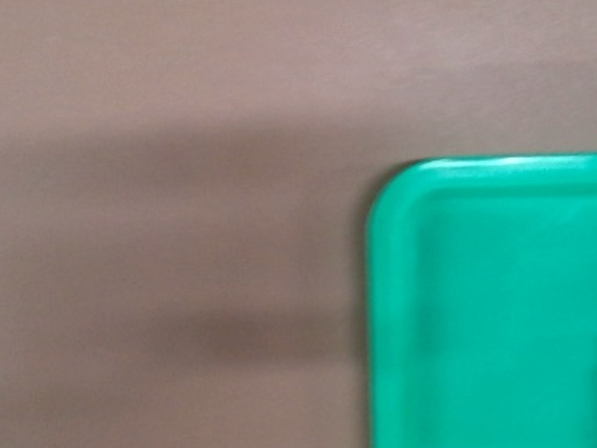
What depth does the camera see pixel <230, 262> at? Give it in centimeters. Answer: 34.0 centimeters
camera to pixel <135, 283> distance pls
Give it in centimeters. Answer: 34.6 centimeters
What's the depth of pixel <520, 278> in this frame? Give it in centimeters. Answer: 32.8 centimeters
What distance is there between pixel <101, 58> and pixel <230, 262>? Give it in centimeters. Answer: 12.0 centimeters
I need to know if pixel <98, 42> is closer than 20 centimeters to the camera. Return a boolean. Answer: false
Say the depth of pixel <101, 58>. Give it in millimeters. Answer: 326 millimeters
